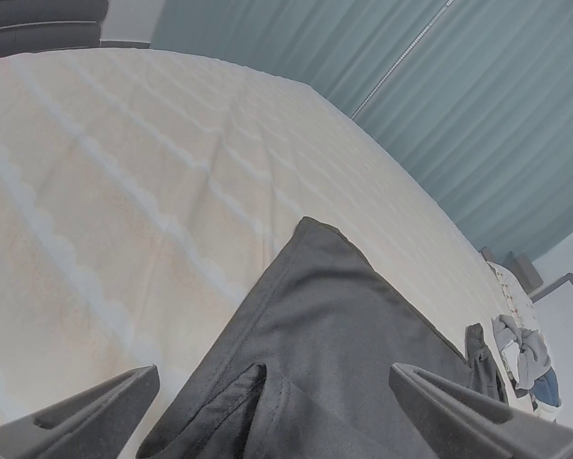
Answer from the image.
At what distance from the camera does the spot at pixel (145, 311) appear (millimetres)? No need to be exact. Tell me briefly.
The distance from the camera to the spot at pixel (145, 311) is 125 mm.
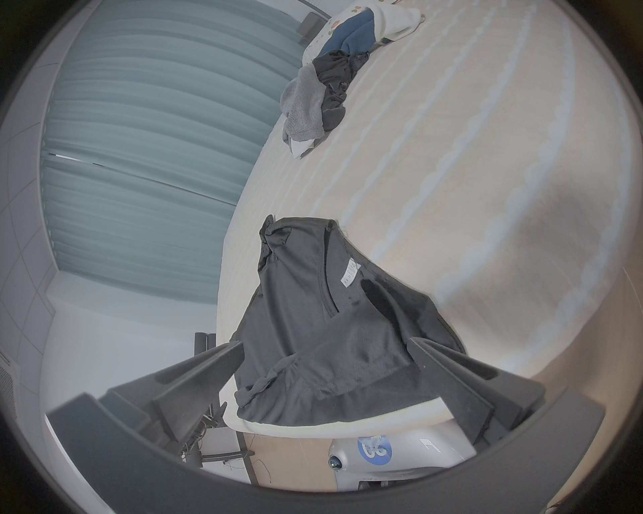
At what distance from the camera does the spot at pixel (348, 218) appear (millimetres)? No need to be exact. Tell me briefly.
The distance from the camera to the spot at pixel (348, 218) is 230 mm.
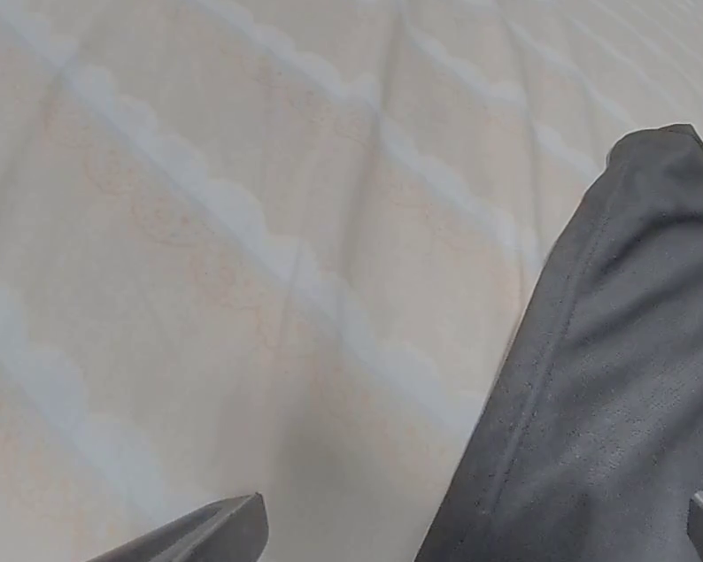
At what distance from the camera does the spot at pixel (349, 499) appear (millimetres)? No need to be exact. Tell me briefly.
The distance from the camera to the spot at pixel (349, 499) is 123 mm.
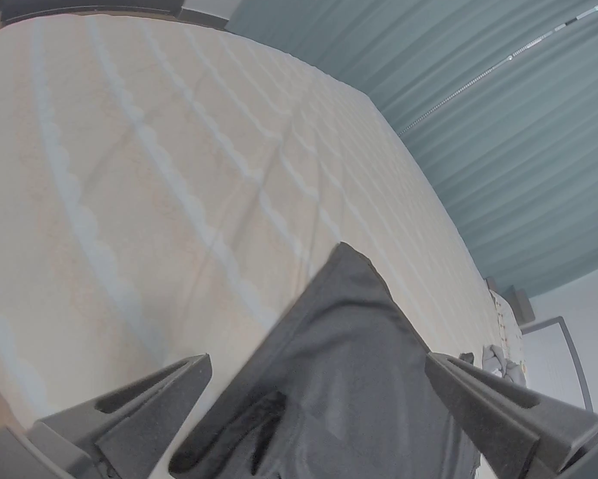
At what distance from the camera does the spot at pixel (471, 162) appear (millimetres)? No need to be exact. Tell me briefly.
The distance from the camera to the spot at pixel (471, 162) is 1150 mm.
